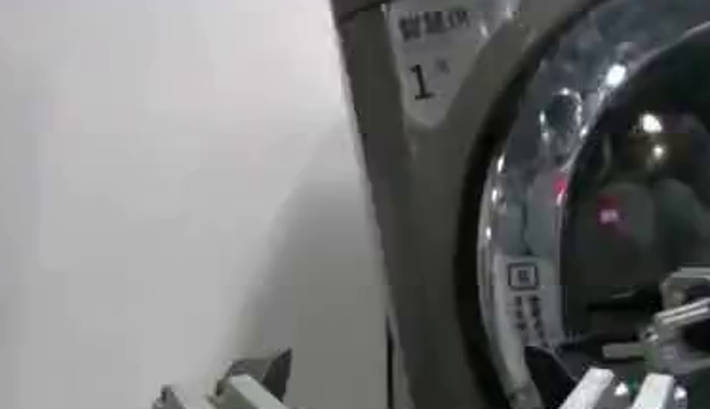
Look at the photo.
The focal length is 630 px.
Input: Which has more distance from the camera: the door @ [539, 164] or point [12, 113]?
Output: point [12, 113]
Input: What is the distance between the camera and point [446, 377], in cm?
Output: 57
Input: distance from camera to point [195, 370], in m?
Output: 1.34
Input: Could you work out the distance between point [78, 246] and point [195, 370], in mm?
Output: 371
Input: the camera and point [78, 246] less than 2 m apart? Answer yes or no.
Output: Yes
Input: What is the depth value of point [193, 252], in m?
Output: 1.36
